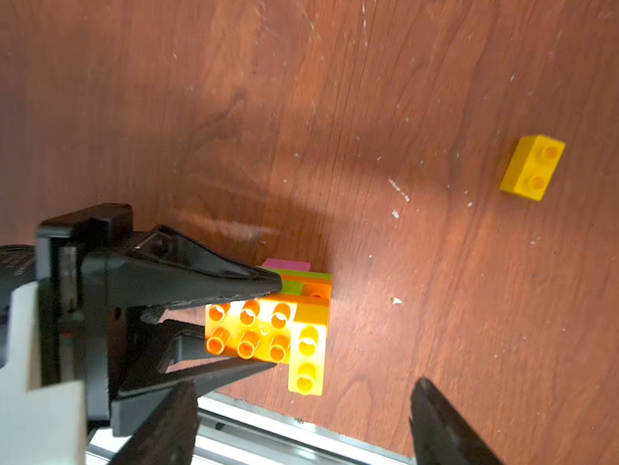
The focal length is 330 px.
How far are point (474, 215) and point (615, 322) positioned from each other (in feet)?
0.371

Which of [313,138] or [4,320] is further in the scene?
[313,138]

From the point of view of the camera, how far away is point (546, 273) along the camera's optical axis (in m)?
0.217

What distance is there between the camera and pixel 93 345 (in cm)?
13.5

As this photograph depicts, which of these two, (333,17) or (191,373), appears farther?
(333,17)

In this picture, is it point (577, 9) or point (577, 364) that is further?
point (577, 364)

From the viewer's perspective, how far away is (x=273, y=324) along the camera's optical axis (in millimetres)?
164

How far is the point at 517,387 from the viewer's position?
233 mm

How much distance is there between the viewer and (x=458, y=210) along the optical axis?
214 mm

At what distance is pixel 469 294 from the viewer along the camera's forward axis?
0.223 m

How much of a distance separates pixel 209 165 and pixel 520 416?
0.271m

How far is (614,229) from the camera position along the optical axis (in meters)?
0.208

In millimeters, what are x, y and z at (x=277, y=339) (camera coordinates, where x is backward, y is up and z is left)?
(-166, -49, 16)

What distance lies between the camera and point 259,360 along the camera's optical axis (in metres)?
0.170

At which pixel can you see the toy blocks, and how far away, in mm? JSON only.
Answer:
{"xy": [259, 328], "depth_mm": 168}

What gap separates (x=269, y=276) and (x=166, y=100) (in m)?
0.135

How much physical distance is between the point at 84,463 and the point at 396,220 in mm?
186

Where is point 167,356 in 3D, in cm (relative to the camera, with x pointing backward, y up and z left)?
(-17.7, -6.1, 7.6)
